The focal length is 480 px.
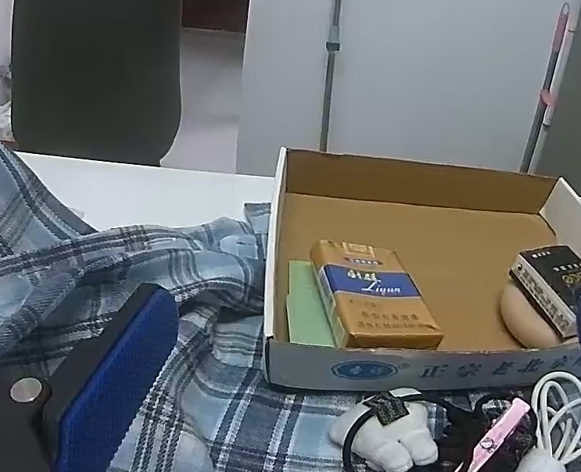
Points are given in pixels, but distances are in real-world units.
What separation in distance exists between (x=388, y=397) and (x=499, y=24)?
1276 millimetres

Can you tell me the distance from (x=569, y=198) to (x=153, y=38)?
0.841 m

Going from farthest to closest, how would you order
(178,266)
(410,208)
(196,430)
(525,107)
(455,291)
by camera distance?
1. (525,107)
2. (410,208)
3. (455,291)
4. (178,266)
5. (196,430)

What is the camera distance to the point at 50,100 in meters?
0.895

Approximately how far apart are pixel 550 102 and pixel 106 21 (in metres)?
0.962

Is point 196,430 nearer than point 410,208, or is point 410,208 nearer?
point 196,430

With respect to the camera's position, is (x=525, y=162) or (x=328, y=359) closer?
(x=328, y=359)

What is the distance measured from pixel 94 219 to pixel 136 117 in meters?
0.732

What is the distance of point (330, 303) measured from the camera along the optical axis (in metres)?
0.256

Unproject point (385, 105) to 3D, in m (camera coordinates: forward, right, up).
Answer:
(1.338, 0.274, 0.376)

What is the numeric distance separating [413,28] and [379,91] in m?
0.207

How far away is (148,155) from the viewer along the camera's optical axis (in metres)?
1.100

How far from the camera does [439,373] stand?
0.227 m

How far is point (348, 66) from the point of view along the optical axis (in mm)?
1284

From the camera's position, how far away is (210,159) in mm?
2037

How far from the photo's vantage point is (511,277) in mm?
291

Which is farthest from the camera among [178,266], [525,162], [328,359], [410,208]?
[525,162]

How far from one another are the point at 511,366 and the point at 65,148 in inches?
39.49

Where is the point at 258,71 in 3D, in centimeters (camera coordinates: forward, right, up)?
(132.0, -10.0, 46.4)

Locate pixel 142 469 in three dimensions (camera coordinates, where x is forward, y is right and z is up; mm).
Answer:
(183, -66, -101)

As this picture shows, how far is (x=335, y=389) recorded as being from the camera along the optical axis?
0.237m

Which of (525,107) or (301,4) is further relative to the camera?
(525,107)

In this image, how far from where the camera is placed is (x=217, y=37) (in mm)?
3706
